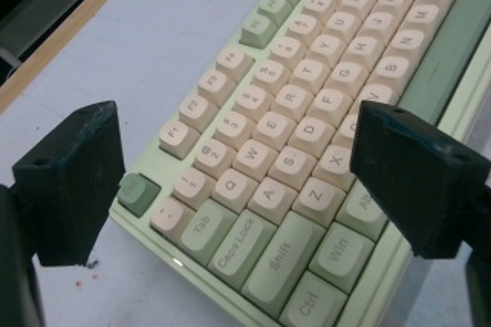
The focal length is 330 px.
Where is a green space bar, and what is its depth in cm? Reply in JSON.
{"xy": [439, 71], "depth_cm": 15.2}
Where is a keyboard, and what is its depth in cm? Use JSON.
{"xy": [243, 200], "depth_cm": 15.7}
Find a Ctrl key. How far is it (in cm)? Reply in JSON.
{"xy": [315, 303], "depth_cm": 12.3}
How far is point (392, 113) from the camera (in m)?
0.090
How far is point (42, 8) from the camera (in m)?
1.474
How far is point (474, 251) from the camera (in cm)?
7.0
